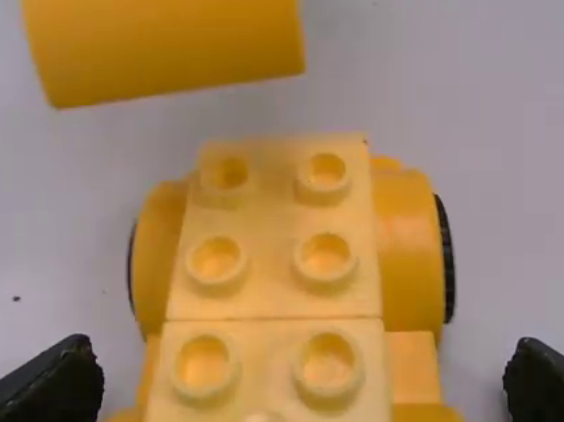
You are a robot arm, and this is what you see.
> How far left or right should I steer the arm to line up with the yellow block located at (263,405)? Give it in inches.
left 0.2 inches
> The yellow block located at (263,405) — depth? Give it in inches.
about 2.6 inches
